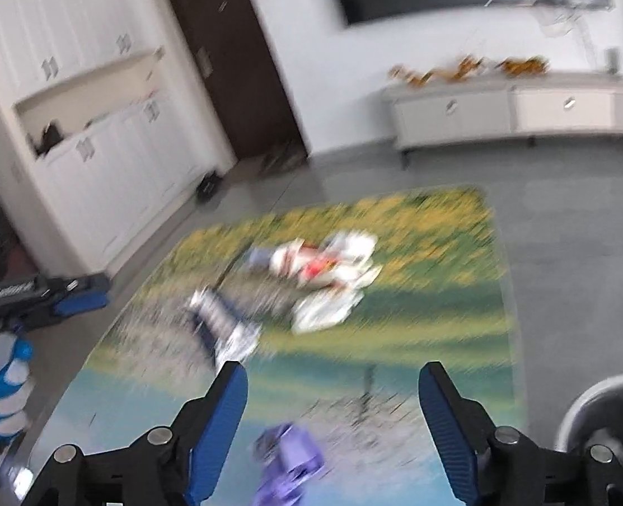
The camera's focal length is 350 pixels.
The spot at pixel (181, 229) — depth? Depth: 2.22 m.
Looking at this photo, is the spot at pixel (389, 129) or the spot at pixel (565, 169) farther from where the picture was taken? My answer is the spot at pixel (389, 129).
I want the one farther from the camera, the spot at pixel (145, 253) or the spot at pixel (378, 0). the spot at pixel (145, 253)
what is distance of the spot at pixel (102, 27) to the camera Roughly 1.81 m.
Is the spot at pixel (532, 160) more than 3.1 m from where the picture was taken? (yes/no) no
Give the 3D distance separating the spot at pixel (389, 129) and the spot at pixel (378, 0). I get 0.80 m.
